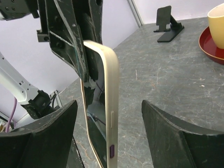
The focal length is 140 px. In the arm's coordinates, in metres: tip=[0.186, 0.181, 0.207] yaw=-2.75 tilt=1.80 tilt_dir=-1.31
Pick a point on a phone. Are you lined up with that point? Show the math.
Phone: at (109, 115)
Where the gripper would land, going straight down: (109, 103)
Error right in the image ≈ 0.010 m
Error up in the image ≈ -0.037 m
Image right, in the arm's axes = (cos(yaw), sin(yaw)) = (cos(-2.75), sin(-2.75)) = (-0.924, -0.382)
Image up, in the arm's axes = (-sin(yaw), cos(yaw)) = (0.382, -0.924)
Move = error right × image right + error up × image up = 0.010 × (-0.924, -0.382) + (-0.037) × (0.382, -0.924) = (-0.023, 0.030) m
Goal = tip + move = (0.186, 0.181) + (-0.023, 0.030) = (0.163, 0.211) m
Length of the move = √((-0.023)² + 0.030²) = 0.038 m
Lined up (within 0.02 m)? 0.038 ≥ 0.02, so no
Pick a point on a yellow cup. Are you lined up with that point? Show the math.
Yellow cup: at (217, 21)
Where the gripper would land, going straight down: (109, 103)
Error right in the image ≈ 0.255 m
Error up in the image ≈ 0.255 m
Image right, in the arm's axes = (cos(yaw), sin(yaw)) = (cos(-2.75), sin(-2.75)) = (-0.924, -0.382)
Image up, in the arm's axes = (-sin(yaw), cos(yaw)) = (0.382, -0.924)
Move = error right × image right + error up × image up = 0.255 × (-0.924, -0.382) + 0.255 × (0.382, -0.924) = (-0.138, -0.333) m
Goal = tip + move = (0.186, 0.181) + (-0.138, -0.333) = (0.048, -0.152) m
Length of the move = √((-0.138)² + (-0.333)²) = 0.360 m
Lined up (within 0.02 m)? 0.360 ≥ 0.02, so no
